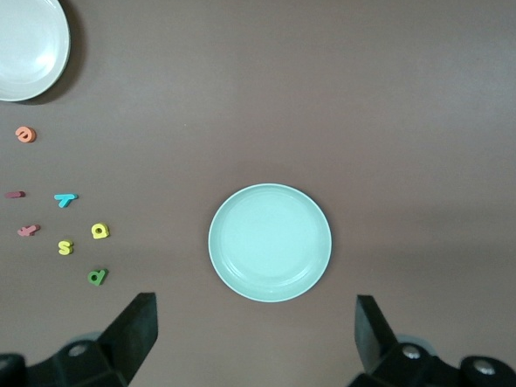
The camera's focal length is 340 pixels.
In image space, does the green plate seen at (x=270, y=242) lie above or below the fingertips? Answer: above
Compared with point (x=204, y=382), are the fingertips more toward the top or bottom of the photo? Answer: top
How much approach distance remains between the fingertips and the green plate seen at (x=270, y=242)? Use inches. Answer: 15.4 inches
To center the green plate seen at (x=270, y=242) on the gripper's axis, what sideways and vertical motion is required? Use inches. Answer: 0.2 inches left / 3.6 inches down
